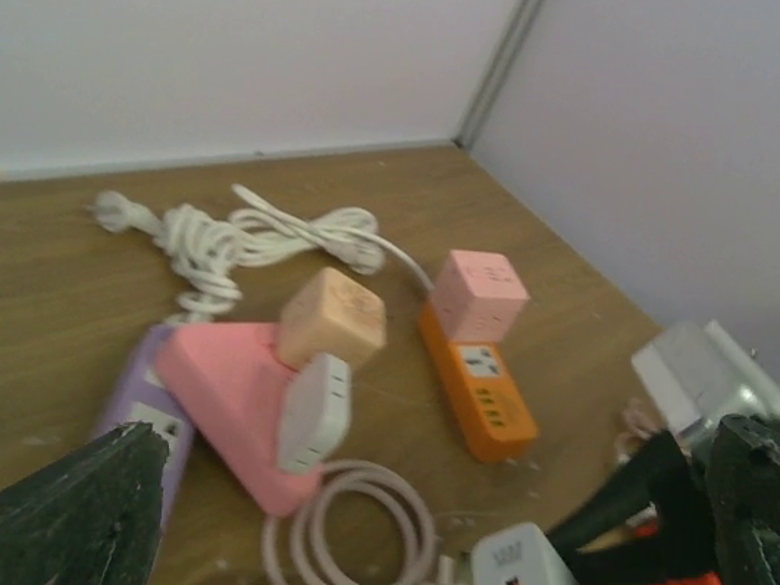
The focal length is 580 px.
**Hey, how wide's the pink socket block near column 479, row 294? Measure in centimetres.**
approx. 8.8 cm

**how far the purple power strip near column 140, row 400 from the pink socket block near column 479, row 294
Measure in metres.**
approx. 0.261 m

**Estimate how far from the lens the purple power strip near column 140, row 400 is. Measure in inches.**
approx. 13.7 in

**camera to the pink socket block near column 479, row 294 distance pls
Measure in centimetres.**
approx. 48.2 cm

